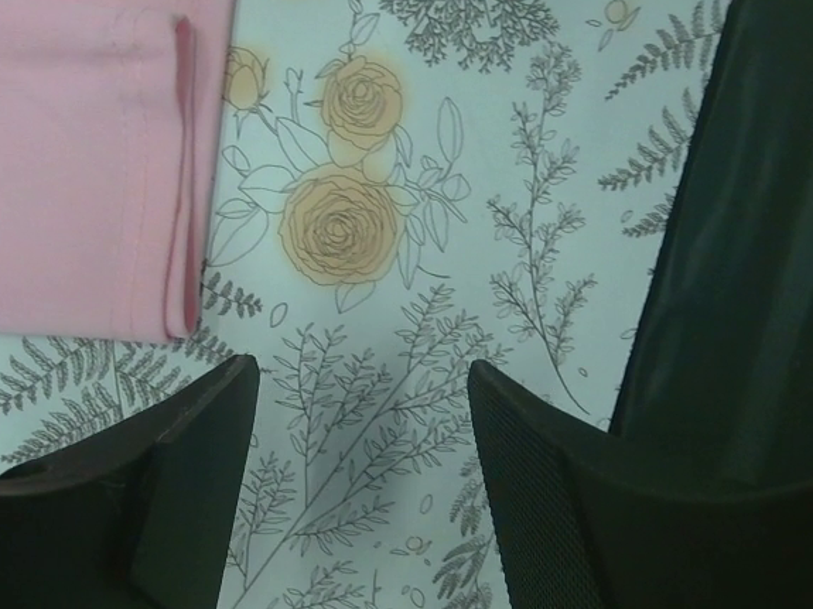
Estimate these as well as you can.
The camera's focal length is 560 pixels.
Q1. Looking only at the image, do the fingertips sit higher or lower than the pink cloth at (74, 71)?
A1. lower

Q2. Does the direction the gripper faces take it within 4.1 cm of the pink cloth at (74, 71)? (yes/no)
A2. no

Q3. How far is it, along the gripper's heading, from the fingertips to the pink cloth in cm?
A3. 8.1

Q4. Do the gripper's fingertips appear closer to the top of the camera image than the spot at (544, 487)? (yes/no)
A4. yes

